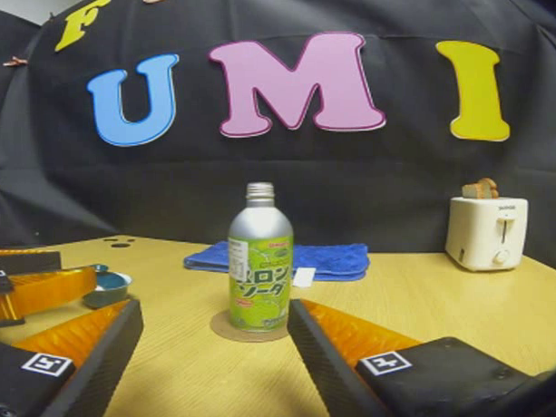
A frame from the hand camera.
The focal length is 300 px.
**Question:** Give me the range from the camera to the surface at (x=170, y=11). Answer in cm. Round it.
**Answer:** 58 cm.

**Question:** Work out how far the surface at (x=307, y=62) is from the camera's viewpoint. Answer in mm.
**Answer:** 539 mm.

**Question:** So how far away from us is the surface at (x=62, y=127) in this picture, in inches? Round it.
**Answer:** 27 in.

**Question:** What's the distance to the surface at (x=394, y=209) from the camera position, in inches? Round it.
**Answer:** 23 in.

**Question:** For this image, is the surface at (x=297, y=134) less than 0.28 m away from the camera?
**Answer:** No.

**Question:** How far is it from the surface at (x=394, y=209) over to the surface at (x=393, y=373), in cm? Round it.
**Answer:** 54 cm.

